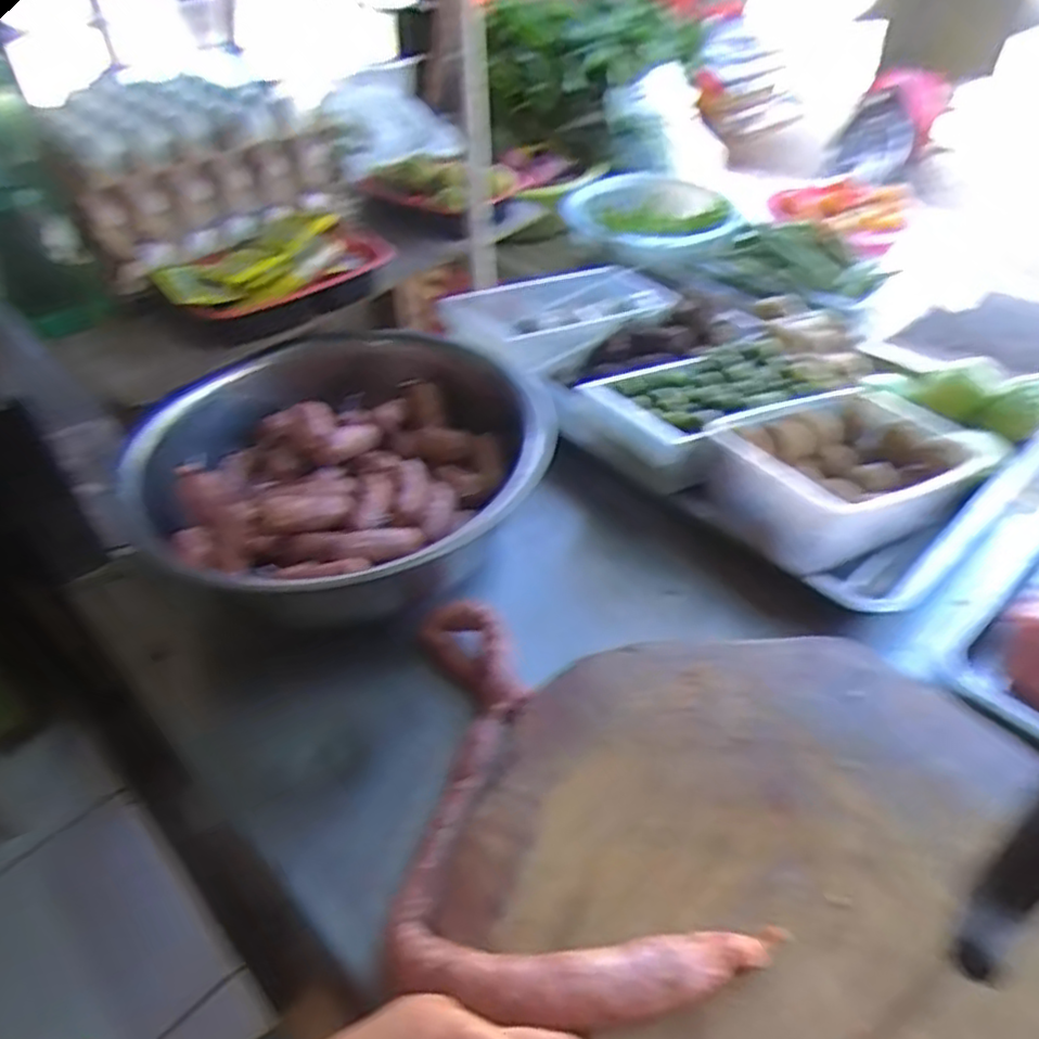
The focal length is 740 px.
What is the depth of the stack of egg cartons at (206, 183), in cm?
86.2
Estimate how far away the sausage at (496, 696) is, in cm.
49.6
